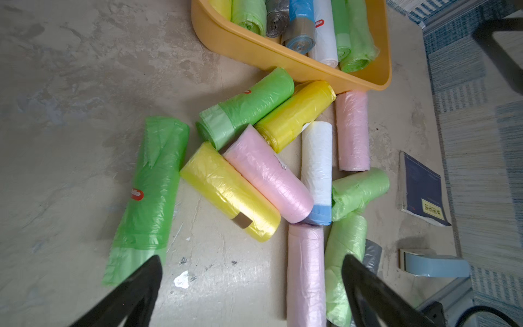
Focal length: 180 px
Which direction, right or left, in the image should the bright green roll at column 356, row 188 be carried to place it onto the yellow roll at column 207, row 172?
left
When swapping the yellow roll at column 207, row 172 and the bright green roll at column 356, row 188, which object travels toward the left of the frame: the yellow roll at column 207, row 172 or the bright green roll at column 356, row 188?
the bright green roll
